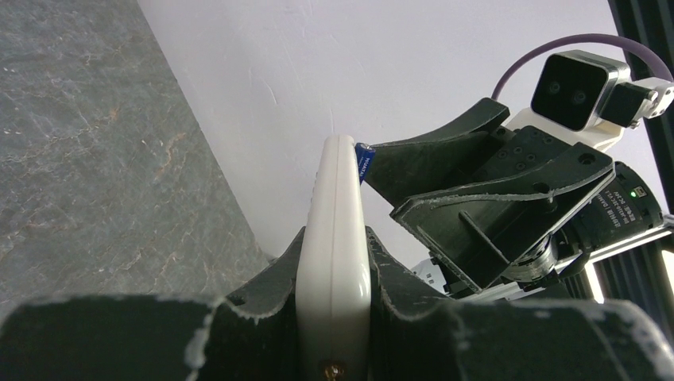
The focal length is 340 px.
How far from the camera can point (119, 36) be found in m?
0.57

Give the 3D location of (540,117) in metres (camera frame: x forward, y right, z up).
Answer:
(0.241, 0.141, 0.052)

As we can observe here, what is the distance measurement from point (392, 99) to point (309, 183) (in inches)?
10.90

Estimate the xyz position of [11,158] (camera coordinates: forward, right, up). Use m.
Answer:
(0.309, -0.301, 0.030)

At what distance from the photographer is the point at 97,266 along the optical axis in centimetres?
34.8

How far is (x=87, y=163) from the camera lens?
0.39 m

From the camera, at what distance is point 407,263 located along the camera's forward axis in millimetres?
862

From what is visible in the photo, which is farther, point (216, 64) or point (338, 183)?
point (216, 64)

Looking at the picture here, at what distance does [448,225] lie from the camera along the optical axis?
16.8 centimetres

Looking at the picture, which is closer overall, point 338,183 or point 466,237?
point 338,183

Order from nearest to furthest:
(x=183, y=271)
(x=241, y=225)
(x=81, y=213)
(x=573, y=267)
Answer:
(x=573, y=267) < (x=81, y=213) < (x=183, y=271) < (x=241, y=225)

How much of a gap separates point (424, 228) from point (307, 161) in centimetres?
67.4

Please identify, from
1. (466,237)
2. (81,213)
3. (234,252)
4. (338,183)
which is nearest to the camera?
(338,183)

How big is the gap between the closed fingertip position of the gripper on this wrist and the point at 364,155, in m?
0.05

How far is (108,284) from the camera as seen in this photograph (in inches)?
13.85

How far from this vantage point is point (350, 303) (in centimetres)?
7.5

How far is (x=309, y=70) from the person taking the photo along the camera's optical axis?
781 mm

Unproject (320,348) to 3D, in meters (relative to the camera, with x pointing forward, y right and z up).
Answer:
(0.076, -0.005, -0.035)

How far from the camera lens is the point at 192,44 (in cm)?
77.3

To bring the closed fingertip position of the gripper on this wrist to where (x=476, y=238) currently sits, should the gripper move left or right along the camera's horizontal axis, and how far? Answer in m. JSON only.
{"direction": "right", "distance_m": 0.074}

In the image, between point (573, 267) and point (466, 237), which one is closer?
point (466, 237)

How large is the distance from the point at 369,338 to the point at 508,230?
14.2cm

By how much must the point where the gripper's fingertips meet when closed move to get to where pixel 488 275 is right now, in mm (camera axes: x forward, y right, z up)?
(38, 83, -27)

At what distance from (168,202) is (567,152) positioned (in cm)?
50.6

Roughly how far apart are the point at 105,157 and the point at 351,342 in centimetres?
46.4

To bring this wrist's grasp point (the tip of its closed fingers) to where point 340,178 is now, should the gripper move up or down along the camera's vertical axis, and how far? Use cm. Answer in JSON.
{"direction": "up", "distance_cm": 2.4}

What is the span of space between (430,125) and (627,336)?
2.638 ft
